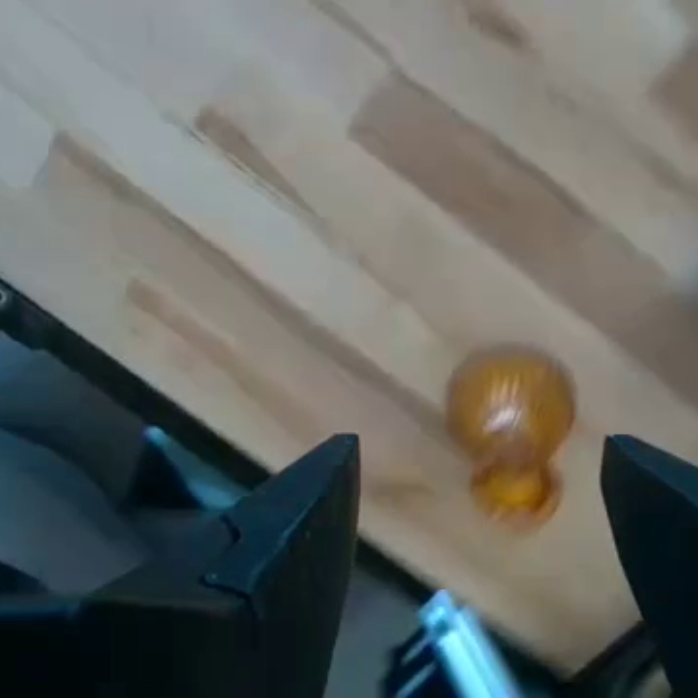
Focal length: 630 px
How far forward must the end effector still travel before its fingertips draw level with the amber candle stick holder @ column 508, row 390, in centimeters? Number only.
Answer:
19.3
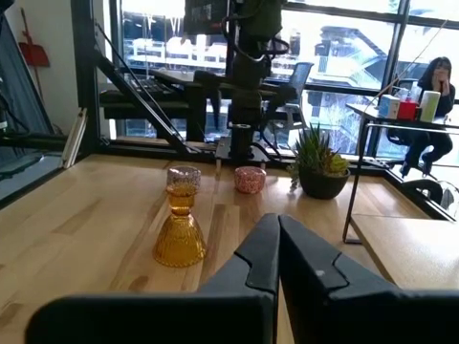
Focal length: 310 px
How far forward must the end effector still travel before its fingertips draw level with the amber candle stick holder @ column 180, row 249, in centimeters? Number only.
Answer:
23.0
